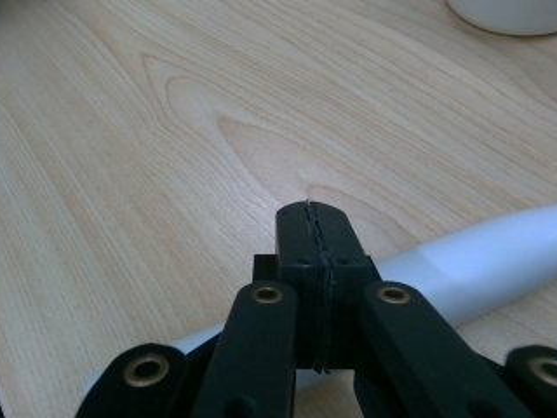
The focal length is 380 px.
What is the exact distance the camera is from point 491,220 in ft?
0.41

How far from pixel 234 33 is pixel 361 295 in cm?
17.3

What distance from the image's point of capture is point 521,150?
14.1 centimetres

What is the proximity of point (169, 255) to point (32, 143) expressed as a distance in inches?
4.12

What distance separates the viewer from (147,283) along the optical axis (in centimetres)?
13.9

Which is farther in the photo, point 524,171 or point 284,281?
point 524,171

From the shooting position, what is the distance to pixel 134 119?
18.3cm

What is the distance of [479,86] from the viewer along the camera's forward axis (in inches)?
6.24

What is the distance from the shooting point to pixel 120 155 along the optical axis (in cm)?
17.2

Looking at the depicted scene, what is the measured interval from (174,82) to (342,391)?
161 millimetres

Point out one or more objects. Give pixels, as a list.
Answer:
- mug (524, 16)

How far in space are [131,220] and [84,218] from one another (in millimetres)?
22

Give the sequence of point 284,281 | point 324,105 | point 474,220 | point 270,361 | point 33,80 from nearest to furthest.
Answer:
1. point 270,361
2. point 284,281
3. point 474,220
4. point 324,105
5. point 33,80

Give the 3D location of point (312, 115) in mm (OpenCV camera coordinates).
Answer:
(15, -41, 166)

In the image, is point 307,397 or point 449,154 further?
point 449,154

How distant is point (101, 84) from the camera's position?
0.656ft

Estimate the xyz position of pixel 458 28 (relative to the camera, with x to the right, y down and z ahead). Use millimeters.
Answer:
(84, -84, 177)

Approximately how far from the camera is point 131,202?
159 millimetres
